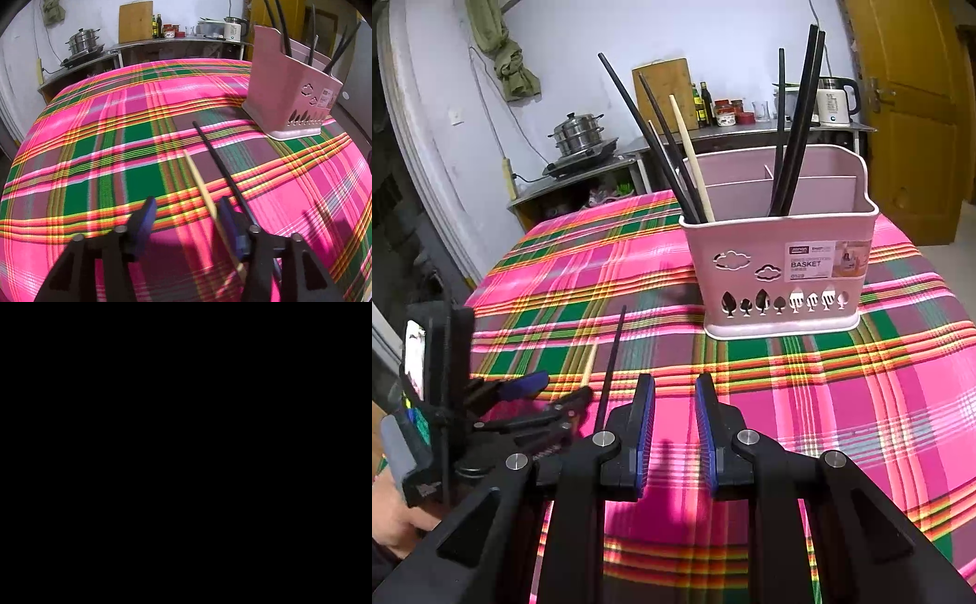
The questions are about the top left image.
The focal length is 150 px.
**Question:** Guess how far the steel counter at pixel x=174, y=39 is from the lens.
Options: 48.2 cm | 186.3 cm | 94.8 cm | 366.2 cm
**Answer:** 94.8 cm

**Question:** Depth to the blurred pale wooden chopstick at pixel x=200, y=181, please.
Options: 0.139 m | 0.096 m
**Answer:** 0.139 m

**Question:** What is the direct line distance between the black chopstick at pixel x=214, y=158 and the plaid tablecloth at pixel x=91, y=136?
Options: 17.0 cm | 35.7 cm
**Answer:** 17.0 cm

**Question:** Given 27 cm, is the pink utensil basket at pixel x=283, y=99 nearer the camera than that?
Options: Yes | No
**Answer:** Yes

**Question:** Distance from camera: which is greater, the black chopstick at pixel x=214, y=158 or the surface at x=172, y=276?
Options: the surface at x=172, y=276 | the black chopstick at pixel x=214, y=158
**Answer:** the black chopstick at pixel x=214, y=158

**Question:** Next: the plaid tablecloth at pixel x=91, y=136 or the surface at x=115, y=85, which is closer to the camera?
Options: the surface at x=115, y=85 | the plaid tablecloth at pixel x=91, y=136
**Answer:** the plaid tablecloth at pixel x=91, y=136

